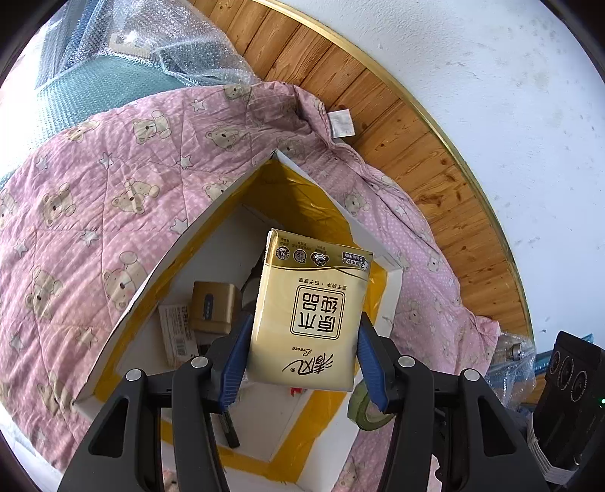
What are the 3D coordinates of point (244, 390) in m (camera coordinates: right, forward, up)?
(-0.070, 0.240, -0.162)

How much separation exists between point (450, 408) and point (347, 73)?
0.53 metres

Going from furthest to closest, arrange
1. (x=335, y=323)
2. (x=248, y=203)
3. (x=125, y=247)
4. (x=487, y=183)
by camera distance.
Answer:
(x=487, y=183)
(x=248, y=203)
(x=125, y=247)
(x=335, y=323)

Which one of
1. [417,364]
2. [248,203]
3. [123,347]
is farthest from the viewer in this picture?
[248,203]

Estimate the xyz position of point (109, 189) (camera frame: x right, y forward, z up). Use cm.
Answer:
(-26.2, 22.5, 9.0)

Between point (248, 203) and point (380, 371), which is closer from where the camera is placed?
point (380, 371)

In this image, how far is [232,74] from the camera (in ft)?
1.20

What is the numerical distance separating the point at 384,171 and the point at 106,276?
0.56m

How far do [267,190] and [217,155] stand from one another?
12.5cm

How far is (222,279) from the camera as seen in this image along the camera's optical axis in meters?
0.27

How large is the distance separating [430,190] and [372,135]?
0.18 metres

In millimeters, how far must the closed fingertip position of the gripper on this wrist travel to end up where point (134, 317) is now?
141

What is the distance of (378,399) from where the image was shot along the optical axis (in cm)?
7.0

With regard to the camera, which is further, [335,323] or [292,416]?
[292,416]

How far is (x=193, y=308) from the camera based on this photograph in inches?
8.34

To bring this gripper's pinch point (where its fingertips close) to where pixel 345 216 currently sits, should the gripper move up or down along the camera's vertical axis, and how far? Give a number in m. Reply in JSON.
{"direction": "up", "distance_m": 0.081}

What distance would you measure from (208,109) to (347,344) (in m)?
0.41

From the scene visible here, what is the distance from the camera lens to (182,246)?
0.18m

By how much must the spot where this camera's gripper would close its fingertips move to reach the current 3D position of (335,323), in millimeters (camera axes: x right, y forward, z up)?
(16, -29, 4)

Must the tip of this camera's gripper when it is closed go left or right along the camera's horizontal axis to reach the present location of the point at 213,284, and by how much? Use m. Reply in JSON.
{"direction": "left", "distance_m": 0.090}

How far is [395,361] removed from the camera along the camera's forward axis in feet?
0.25

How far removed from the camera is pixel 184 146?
290 mm

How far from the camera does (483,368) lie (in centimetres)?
56.8

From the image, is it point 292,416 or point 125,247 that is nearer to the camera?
point 125,247

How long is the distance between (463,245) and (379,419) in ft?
1.83

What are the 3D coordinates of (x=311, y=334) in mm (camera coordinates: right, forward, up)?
(4, 100, -35)

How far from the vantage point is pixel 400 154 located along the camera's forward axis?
0.45 metres
